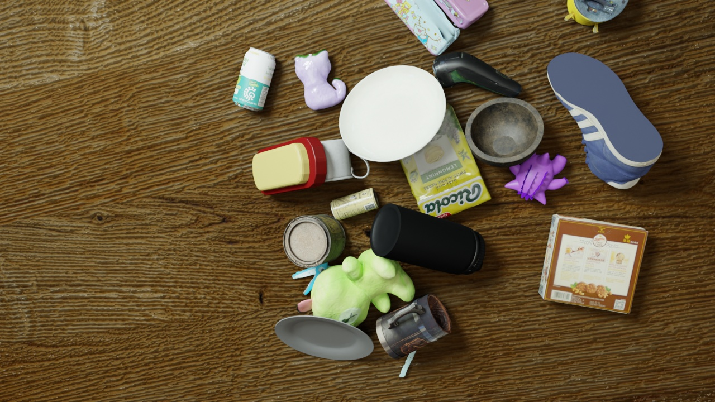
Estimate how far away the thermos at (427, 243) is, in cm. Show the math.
Opposite edges: (372, 226), (483, 258)
Actual span across the view ≈ 19.1 cm
Span in pixels = √((483 − 372)² + (258 − 226)²) = 116 px
Focal length ≈ 510 px
Distance = focal length × actual span ÷ span in pixels = 510 × 19.1 ÷ 116 = 84.0 cm
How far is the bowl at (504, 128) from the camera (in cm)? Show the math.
Opposite edges: (465, 130), (543, 130)
Actual span across the view ≈ 13.0 cm
Span in pixels = 543 − 465 = 78 px
Distance = focal length × actual span ÷ span in pixels = 510 × 13.0 ÷ 78 = 85.0 cm
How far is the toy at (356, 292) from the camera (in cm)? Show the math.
Opposite edges: (299, 310), (398, 263)
Actual span across the view ≈ 19.3 cm
Span in pixels = √((398 − 299)² + (310 − 263)²) = 110 px
Distance = focal length × actual span ÷ span in pixels = 510 × 19.3 ÷ 110 = 89.5 cm
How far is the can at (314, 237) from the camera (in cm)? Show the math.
Opposite edges: (283, 240), (345, 240)
Actual span across the view ≈ 11.0 cm
Span in pixels = 345 − 283 = 62 px
Distance = focal length × actual span ÷ span in pixels = 510 × 11.0 ÷ 62 = 90.5 cm
